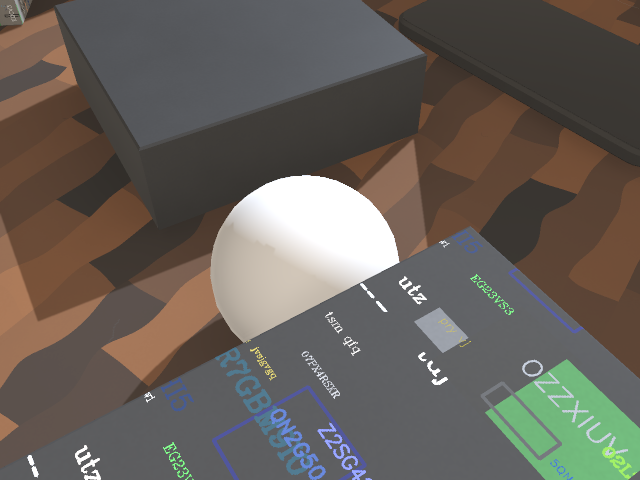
Query: If I drew a straight line from the box at <238, 91> to the ball at <295, 251>, how long would it be?
Result: about 9.4 cm
Query: Find the depth of the ball at <295, 251>.
Result: about 18.2 cm
Query: depth from camera for the box at <238, 91>
Result: about 25.4 cm
Query: Depth of pixel <143, 100> from the viewer?
Result: about 25.0 cm
Query: Tell which is farther away: pixel <45, 472> or pixel <331, 67>.
Result: pixel <331, 67>
Query: please estimate depth for pixel <265, 324>
Result: about 18.8 cm
Query: Pixel <540, 35> nearer to the lens than pixel <613, 142>? True or false?
Result: false
Query: Estimate the real-world distance between pixel <331, 67> and pixel <143, 100>.
Result: about 7.1 cm
